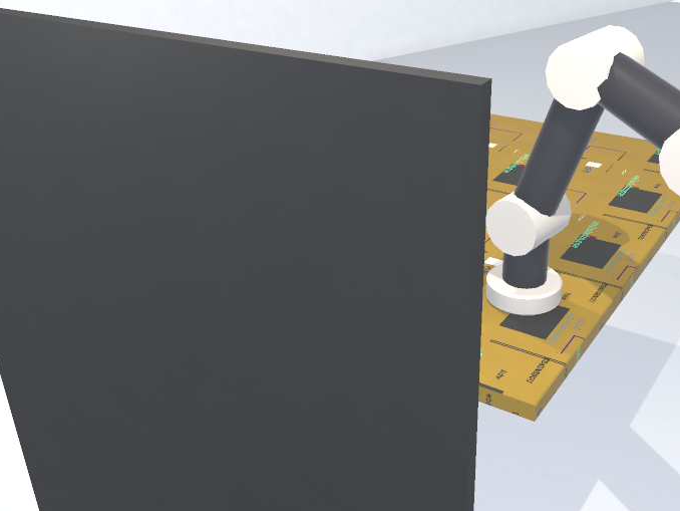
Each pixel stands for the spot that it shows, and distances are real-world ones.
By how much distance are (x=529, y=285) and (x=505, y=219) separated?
0.117 meters

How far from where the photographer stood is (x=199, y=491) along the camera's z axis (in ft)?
4.141

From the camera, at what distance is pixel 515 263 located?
127.6 cm

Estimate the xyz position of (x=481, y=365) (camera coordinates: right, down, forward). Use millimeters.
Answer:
(195, 152, 1184)

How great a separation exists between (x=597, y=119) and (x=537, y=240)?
0.191 meters

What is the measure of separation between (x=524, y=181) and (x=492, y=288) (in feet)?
0.591

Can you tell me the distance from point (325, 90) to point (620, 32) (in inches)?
18.89

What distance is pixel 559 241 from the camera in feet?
4.871

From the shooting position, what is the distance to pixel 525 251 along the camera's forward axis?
4.051ft

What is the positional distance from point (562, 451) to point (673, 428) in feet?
0.888

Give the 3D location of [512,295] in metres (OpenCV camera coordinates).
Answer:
(0.255, 0.059, 1.277)

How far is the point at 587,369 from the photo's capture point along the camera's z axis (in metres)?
2.151

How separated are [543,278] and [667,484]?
0.773 m

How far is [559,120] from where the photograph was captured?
1.128 m

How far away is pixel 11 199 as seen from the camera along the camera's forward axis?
1.216m

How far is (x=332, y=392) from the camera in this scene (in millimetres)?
991

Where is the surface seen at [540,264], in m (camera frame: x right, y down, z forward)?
(0.295, 0.013, 1.273)

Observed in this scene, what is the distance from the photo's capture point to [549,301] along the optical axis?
1280 mm
